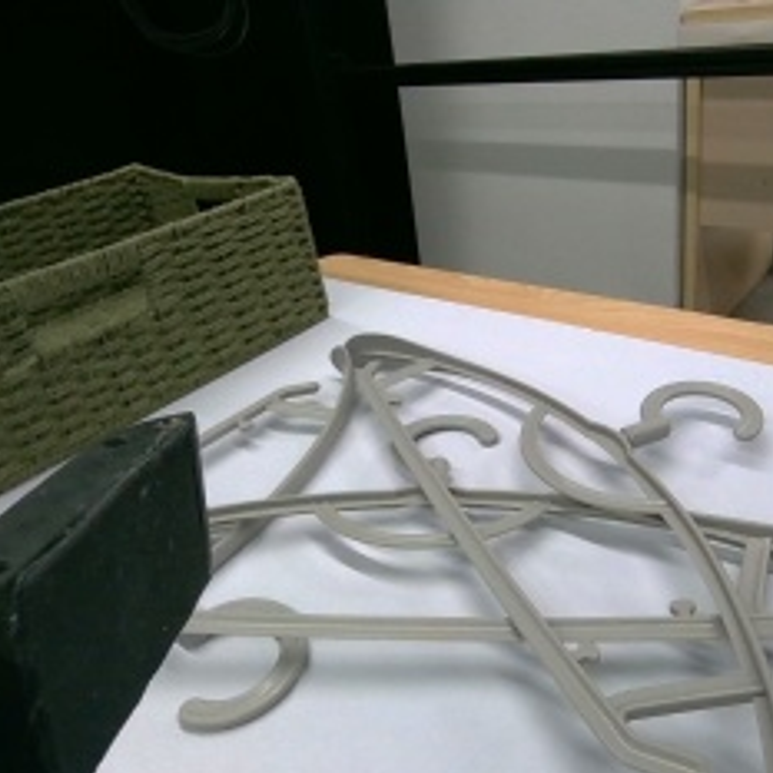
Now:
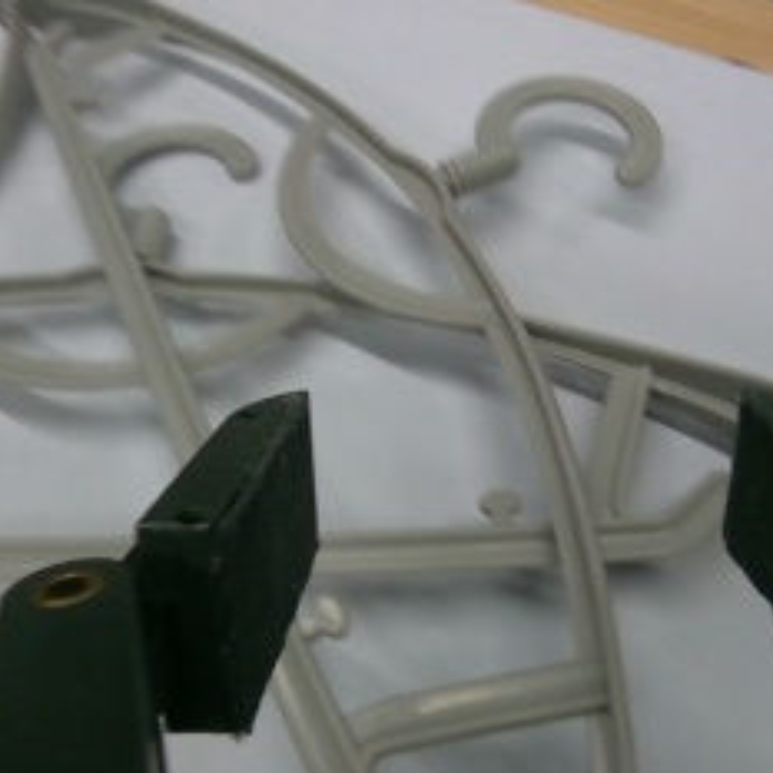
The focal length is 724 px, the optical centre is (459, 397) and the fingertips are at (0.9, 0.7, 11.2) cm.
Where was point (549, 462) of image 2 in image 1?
[713, 580]
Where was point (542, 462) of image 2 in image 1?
[708, 580]
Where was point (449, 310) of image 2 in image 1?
[638, 505]
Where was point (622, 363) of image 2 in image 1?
[752, 537]
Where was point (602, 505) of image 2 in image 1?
[748, 608]
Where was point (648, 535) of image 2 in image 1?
out of view
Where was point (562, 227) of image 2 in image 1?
[701, 468]
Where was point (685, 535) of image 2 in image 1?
out of view
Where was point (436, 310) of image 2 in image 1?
[630, 505]
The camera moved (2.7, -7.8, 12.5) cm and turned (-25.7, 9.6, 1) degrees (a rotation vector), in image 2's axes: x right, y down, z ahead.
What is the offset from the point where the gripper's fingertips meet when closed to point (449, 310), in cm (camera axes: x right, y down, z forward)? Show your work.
In image 1: (638, 505)
Lens distortion: small
Without the rotation = (638, 505) rotated by (25.7, -9.6, -1) degrees = (514, 171)
Shift in y = 171 − 310 = -139 px
Pixels from centre = 171 − 397 = -226 px
Depth = (focal length × move down − pixels from centre × move ahead) ÷ shift = (724 × (-7.8) − (-226) × 12.5) ÷ (-139) = (-5647.2 − (-2825)) ÷ (-139) = -2822.2 ÷ (-139) = 20.3 cm
Right of the camera = (x − centre x) × depth ÷ focal length = (449 − 459) × 20.3 ÷ 724 = -0.3 cm
Down from the camera = (y − centre y) × depth ÷ focal length = (310 − 397) × 20.3 ÷ 724 = -2.4 cm
From the fingertips = (right, down, depth) − fingertips = (-0.3, -2.4, 20.3) − (0.9, 0.7, 11.2) = (-1.2, -3.1, 9.1) cm
Between the fingers? no
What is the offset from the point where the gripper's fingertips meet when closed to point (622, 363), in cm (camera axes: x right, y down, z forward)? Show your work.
In image 1: (752, 537)
Lens distortion: small
Without the rotation = (752, 537) rotated by (25.7, -9.6, -1) degrees = (620, 203)
Shift in y = 203 − 363 = -160 px
Pixels from centre = 203 − 397 = -194 px
Depth = (focal length × move down − pixels from centre × move ahead) ÷ shift = (724 × (-7.8) − (-194) × 12.5) ÷ (-160) = (-5647.2 − (-2425)) ÷ (-160) = -3222.2 ÷ (-160) = 20.1 cm
Right of the camera = (x − centre x) × depth ÷ focal length = (622 − 459) × 20.1 ÷ 724 = 4.5 cm
Down from the camera = (y − centre y) × depth ÷ focal length = (363 − 397) × 20.1 ÷ 724 = -0.9 cm
From the fingertips = (right, down, depth) − fingertips = (4.5, -0.9, 20.1) − (0.9, 0.7, 11.2) = (3.6, -1.6, 8.9) cm
Between the fingers? no
